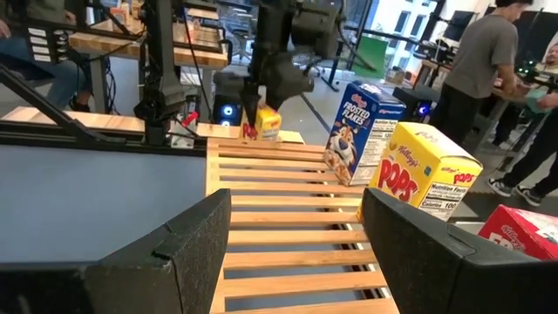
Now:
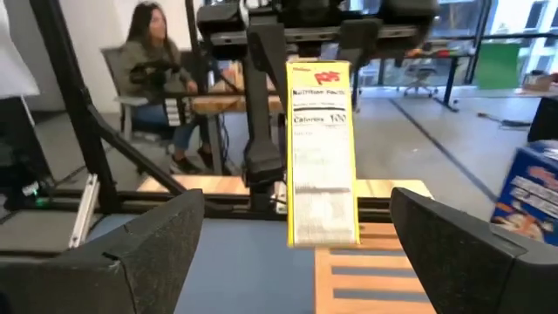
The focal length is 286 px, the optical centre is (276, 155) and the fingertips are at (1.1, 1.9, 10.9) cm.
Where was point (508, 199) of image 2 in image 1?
[341, 118]
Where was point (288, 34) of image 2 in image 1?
out of view
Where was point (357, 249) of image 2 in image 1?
[240, 155]
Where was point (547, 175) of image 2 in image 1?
[359, 99]
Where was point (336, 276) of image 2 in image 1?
[222, 169]
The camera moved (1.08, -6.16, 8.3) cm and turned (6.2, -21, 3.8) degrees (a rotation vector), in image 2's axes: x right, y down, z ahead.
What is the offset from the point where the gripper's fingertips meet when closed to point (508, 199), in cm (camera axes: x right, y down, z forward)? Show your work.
Same point in image 1: (341, 118)
Lens distortion: small
With the camera's turn undone = (341, 118) rotated by (-6.2, 21, -3.8) degrees = (464, 137)
Parallax in y = 137 − 199 = -62 px
Pixels from centre = 137 − 155 = -18 px
Depth = (focal length × move down − pixels from centre × move ahead) ÷ parallax = (286 × (-6.16) − (-18) × 8.3) ÷ (-62) = (-1761.76 − (-149.4)) ÷ (-62) = -1612.36 ÷ (-62) = 26.0 cm
Right of the camera ≈ 21.5 cm
Down from the camera ≈ 4.1 cm
From the fingertips = (right, down, depth) − fingertips = (21.5, 4.1, 26.0) − (1.1, 1.9, 10.9) = (20.4, 2.2, 15.1) cm
If I closed now, would that point be between the fingertips? no
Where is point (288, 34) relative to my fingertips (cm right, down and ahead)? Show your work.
Same point in image 1: out of view, so can't triangulate
Depth by eye ≈ 23.0 cm
Right of the camera = (x − centre x) × depth ÷ focal length = (288 − 276) × 23.0 ÷ 286 = 1.0 cm
Down from the camera = (y − centre y) × depth ÷ focal length = (34 − 155) × 23.0 ÷ 286 = -9.7 cm
From the fingertips = (right, down, depth) − fingertips = (1.0, -9.7, 23.0) − (1.1, 1.9, 10.9) = (-0.1, -11.6, 12.1) cm
If I closed now, would that point be between the fingertips? no
